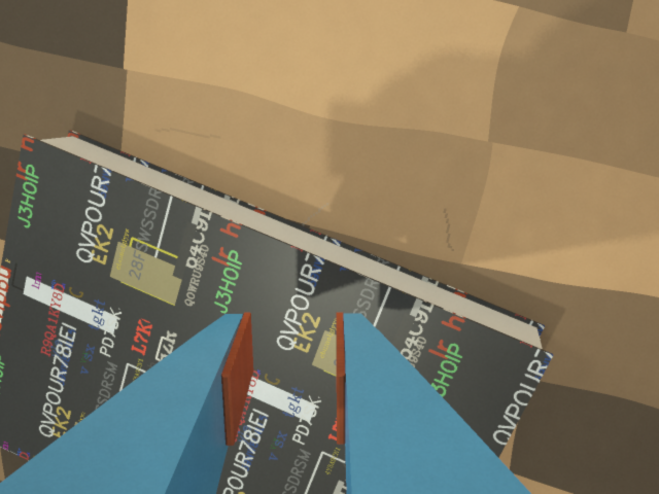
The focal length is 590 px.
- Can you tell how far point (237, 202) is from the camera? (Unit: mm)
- 198mm.
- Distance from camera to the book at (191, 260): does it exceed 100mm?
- Yes.
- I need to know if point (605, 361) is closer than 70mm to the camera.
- No.
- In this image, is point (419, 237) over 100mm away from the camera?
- Yes.
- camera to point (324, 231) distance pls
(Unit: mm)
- 194mm.
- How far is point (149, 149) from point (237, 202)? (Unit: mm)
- 36mm.
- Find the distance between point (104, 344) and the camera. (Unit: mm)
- 199mm.
